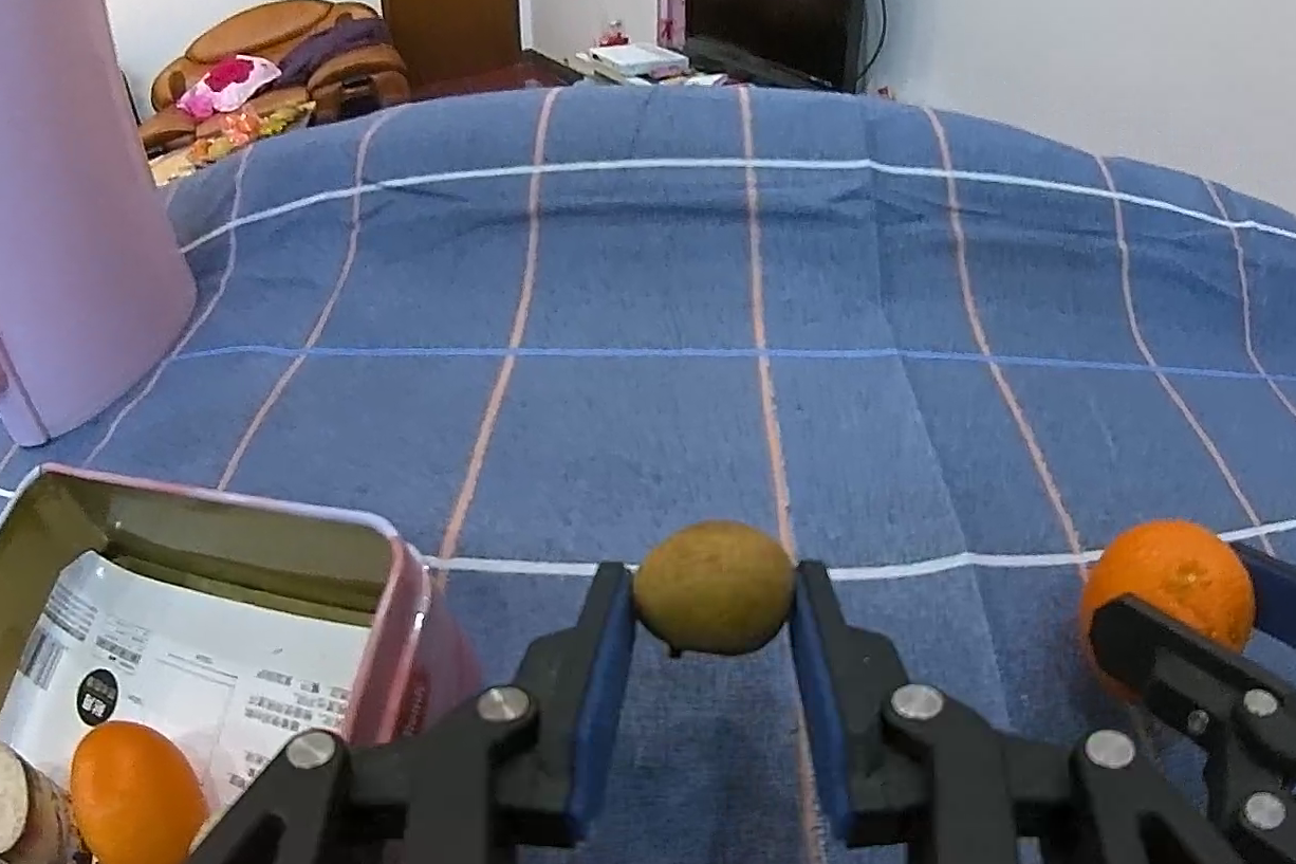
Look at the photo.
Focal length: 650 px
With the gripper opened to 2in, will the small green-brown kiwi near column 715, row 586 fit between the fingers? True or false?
True
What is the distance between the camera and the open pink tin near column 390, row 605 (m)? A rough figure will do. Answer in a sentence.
The camera is separated from the open pink tin near column 390, row 605 by 0.10m.
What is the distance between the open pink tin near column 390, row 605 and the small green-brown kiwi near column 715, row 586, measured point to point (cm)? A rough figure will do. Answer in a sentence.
The open pink tin near column 390, row 605 and the small green-brown kiwi near column 715, row 586 are 6cm apart.
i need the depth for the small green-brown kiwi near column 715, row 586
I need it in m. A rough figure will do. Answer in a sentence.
The distance between the lens and the small green-brown kiwi near column 715, row 586 is 0.11m.
